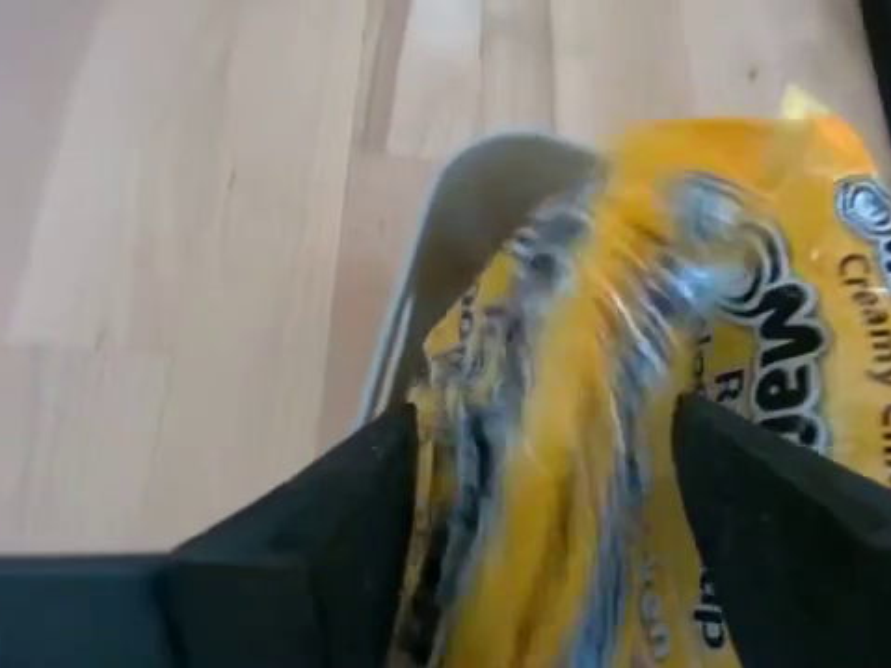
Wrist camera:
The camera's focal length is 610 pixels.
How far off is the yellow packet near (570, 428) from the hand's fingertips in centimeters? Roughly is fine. That's about 1 cm.
